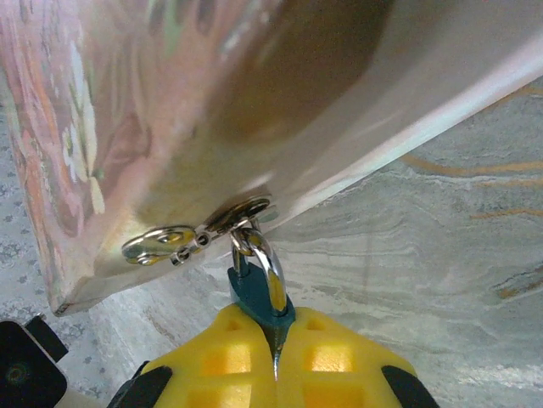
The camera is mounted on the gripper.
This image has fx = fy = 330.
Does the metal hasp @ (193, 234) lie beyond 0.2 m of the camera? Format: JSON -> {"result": false}
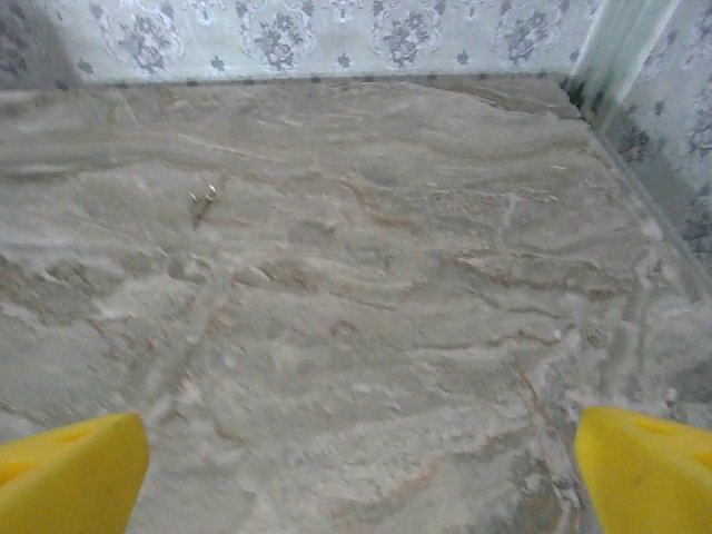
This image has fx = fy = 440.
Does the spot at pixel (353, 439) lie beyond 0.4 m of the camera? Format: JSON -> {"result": false}
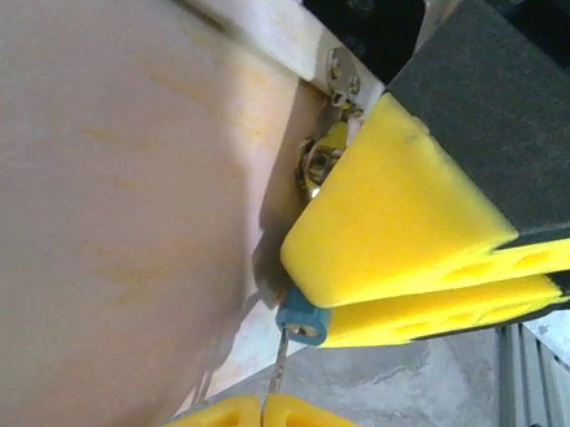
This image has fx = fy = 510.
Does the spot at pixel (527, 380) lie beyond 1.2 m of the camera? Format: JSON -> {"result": false}
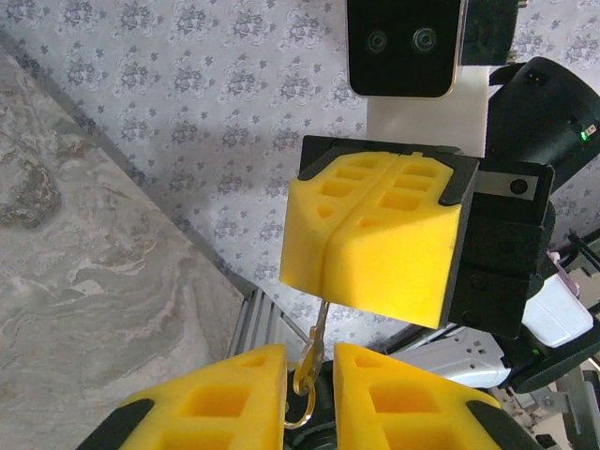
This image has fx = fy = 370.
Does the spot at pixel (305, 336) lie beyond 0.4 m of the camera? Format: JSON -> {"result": true}
